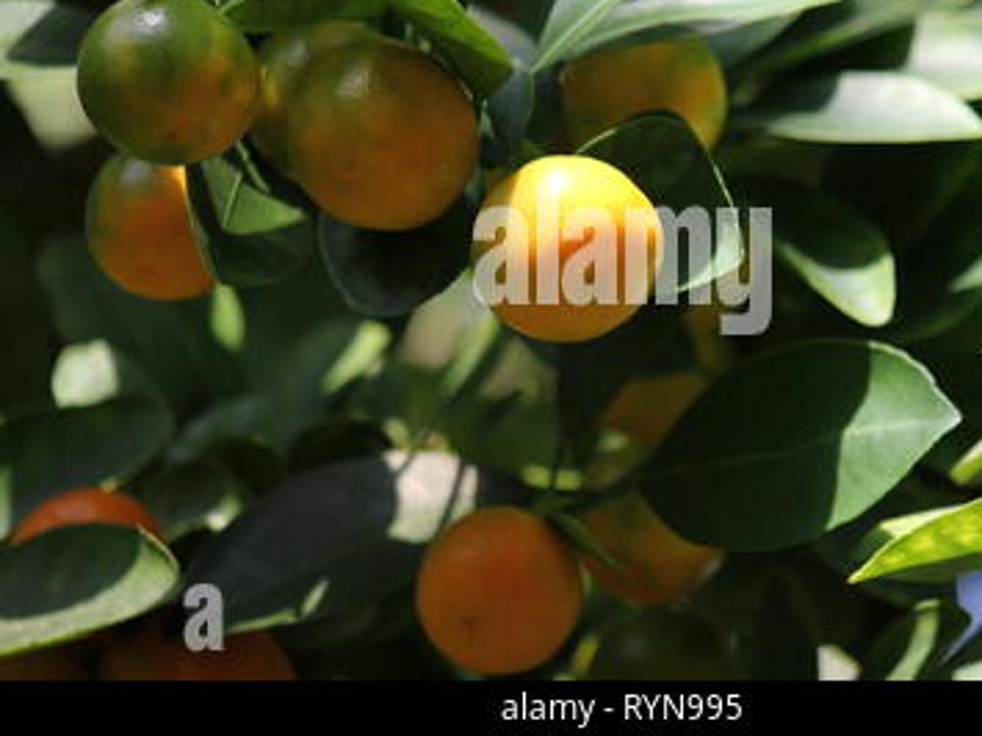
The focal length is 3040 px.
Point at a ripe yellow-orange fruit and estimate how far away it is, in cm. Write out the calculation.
Location: (380, 136)
Edges: (300, 78), (460, 195)
Span in pixels = √((460 - 300)² + (195 - 78)²) = 198 px
True span ≈ 3.8 cm
Depth = focal length · true span / span in pixels = 3040 · 3.8 / 198 = 58.3 cm
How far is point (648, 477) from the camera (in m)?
0.66
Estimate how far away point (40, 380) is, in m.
0.75
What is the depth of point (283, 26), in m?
0.60
